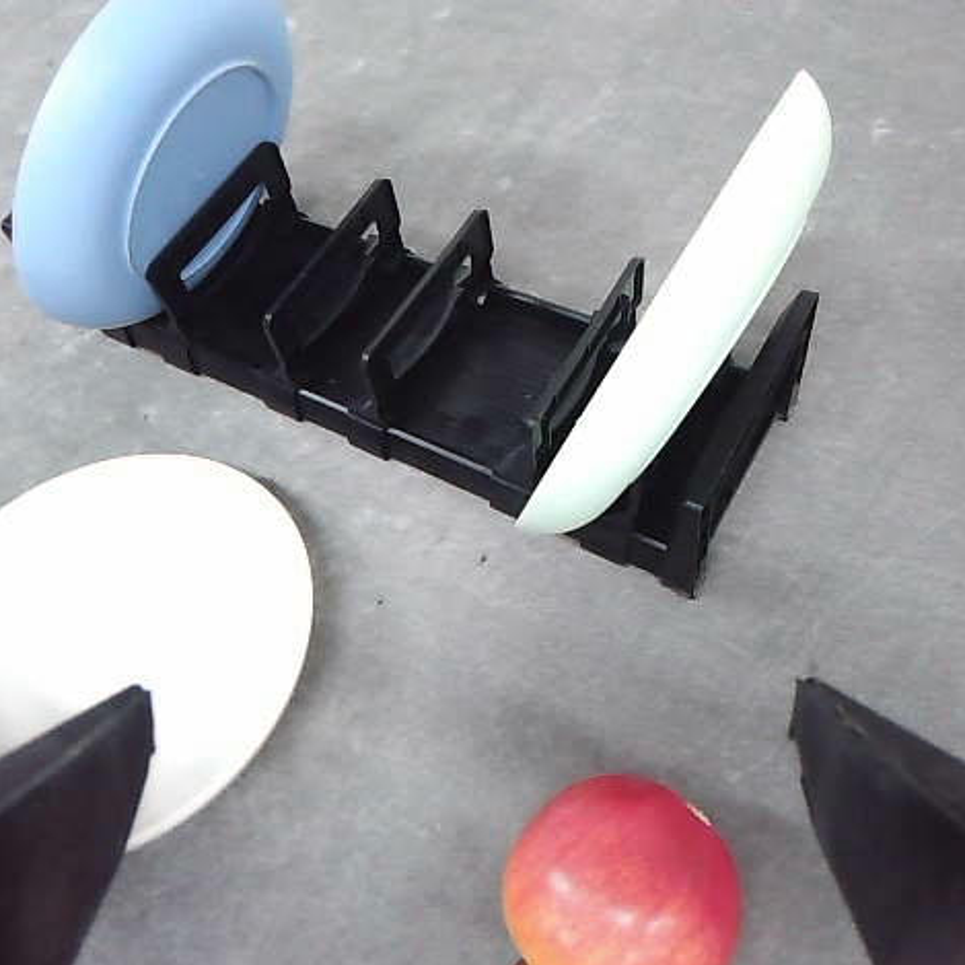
### I want to know how far the black plate rack is from the camera.
50 centimetres.

### longest dimension the pale green plate near (686,311)
17 centimetres.

### Estimate the camera's range to the pomegranate.
30 centimetres.

